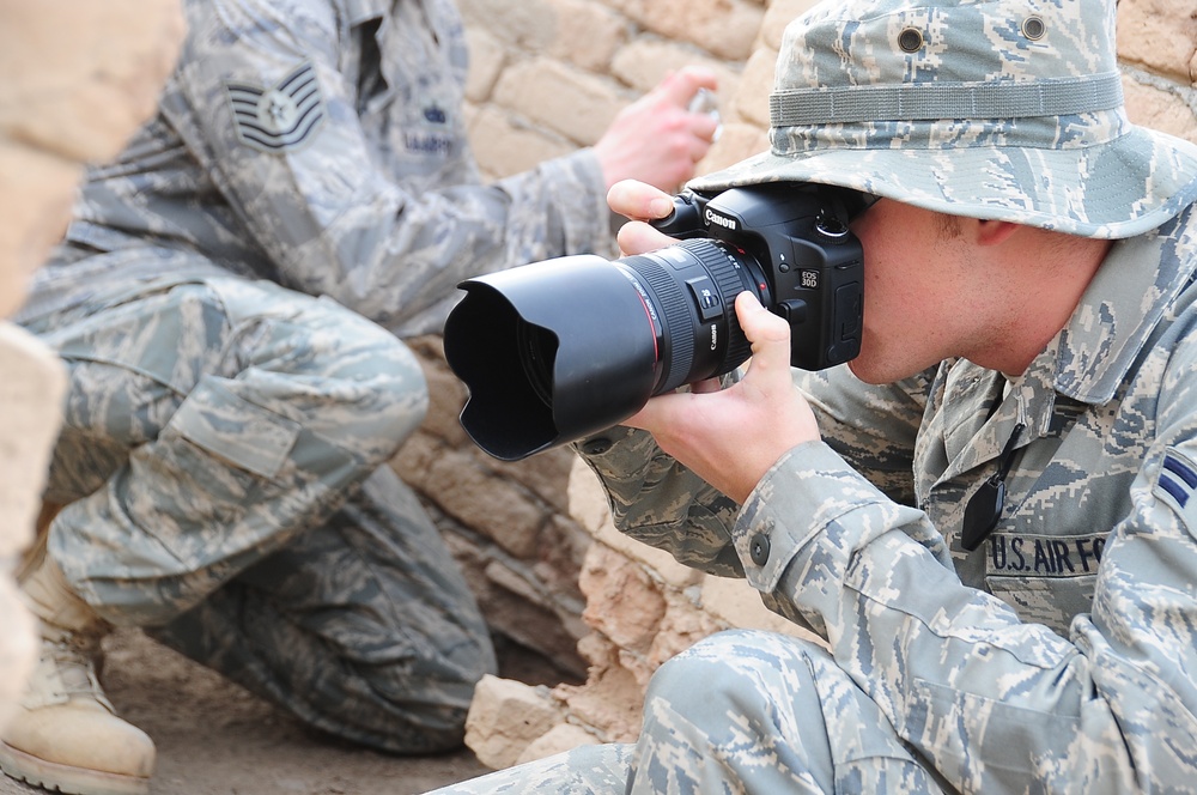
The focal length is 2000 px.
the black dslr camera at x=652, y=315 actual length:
256 millimeters
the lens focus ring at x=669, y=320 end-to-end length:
77 millimeters
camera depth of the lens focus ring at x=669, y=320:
1188 millimeters
